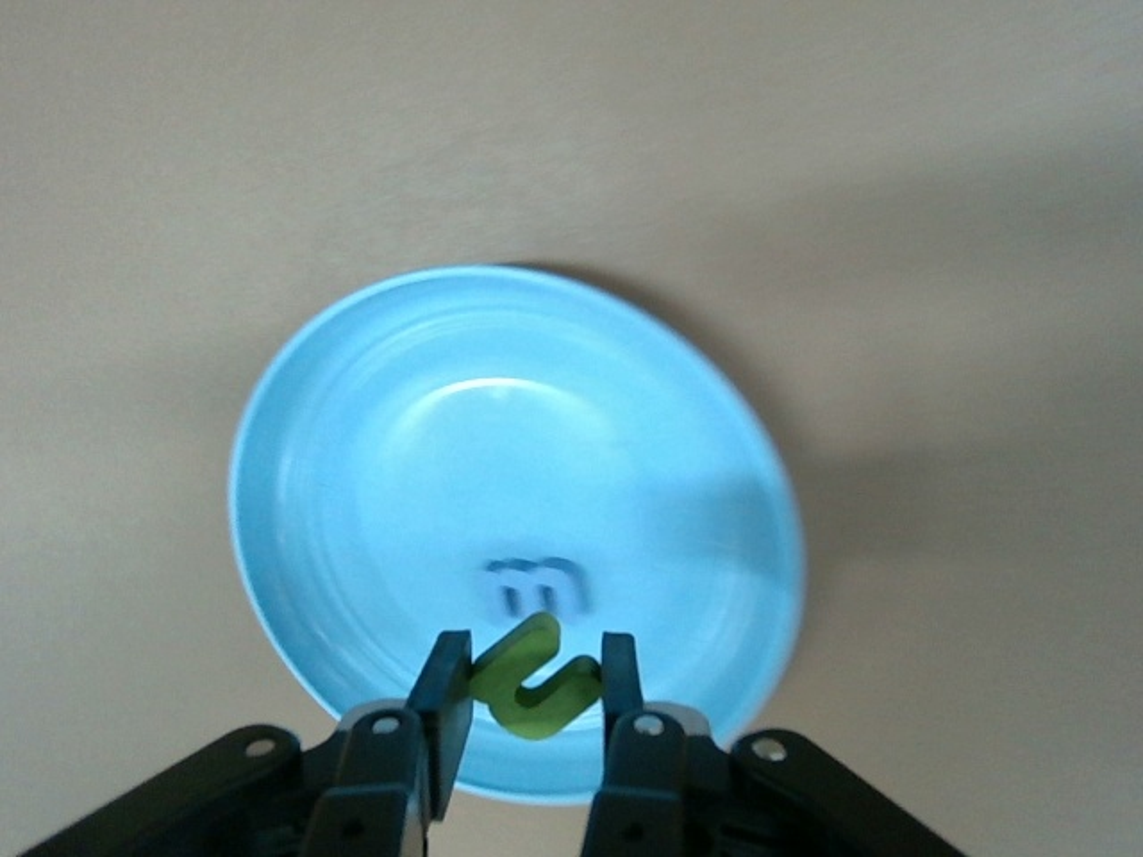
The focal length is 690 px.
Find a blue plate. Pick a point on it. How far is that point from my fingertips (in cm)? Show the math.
Where the fingertips would meet: at (533, 697), depth ≈ 16.4 cm
Blue plate: at (477, 447), depth ≈ 24.6 cm
Forward = object depth − fingertip depth = 24.6 − 16.4 = 8.2 cm
Right of the fingertips ≈ -2.5 cm
Down from the fingertips ≈ -5.8 cm
Total distance = √(forward² + right² + down²) = √(8.2² + (-2.5)² + (-5.8)²) = 10.4 cm
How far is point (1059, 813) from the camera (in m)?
0.247
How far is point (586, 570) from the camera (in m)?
0.251
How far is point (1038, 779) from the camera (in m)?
0.244
